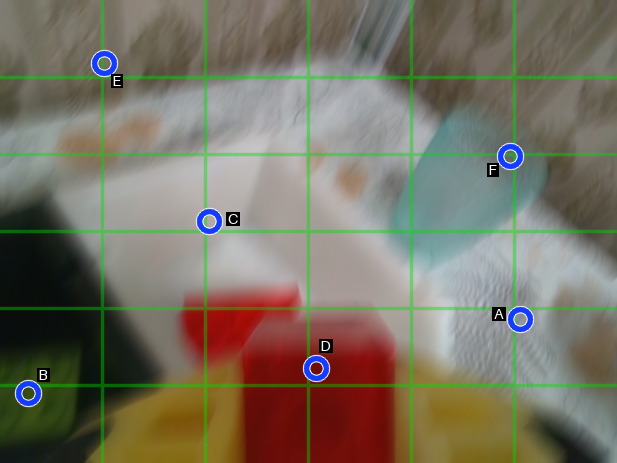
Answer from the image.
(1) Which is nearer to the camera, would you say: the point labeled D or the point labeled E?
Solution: I'd say the point labeled D.
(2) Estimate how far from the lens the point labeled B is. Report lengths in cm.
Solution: It's 16.2 centimetres away.
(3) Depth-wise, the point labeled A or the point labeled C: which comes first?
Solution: Looks like the point labeled C.
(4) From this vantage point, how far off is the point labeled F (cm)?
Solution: Its depth is about 26.3 centimetres.
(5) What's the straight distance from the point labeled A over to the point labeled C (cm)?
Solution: Roughly 24.9 centimetres.
